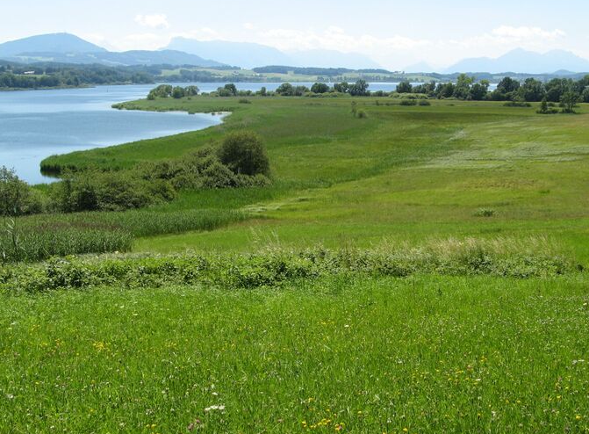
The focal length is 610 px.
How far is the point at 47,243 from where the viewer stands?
99.1 feet

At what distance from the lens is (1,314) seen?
44.6ft

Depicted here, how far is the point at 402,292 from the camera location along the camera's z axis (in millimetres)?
16912

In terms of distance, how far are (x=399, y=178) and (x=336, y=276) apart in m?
47.5

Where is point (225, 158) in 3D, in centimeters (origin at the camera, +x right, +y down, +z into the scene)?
(-786, -662, 6939)

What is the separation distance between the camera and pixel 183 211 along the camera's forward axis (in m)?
51.1

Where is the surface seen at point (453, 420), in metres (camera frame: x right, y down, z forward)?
(2.02, 2.59, 7.94)

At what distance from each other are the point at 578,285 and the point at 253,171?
53197mm

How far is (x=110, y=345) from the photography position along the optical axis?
11.2m

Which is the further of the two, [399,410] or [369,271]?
[369,271]

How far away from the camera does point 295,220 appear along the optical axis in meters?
42.9

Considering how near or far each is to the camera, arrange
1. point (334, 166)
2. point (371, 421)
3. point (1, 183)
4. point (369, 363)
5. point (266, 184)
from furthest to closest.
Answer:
1. point (334, 166)
2. point (266, 184)
3. point (1, 183)
4. point (369, 363)
5. point (371, 421)

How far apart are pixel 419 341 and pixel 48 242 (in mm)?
23972

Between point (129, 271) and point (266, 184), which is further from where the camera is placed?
point (266, 184)

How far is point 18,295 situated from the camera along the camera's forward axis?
16785 mm

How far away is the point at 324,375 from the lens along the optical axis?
954cm

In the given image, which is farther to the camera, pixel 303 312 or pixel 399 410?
pixel 303 312

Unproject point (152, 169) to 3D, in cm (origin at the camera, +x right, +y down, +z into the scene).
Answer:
(-1502, -505, 6464)

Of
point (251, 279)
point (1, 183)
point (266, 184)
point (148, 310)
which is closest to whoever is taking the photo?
point (148, 310)

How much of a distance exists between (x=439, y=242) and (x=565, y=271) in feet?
17.3

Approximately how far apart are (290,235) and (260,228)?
83.6 inches

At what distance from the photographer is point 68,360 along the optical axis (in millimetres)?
10251

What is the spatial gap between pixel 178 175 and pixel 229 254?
4147 centimetres
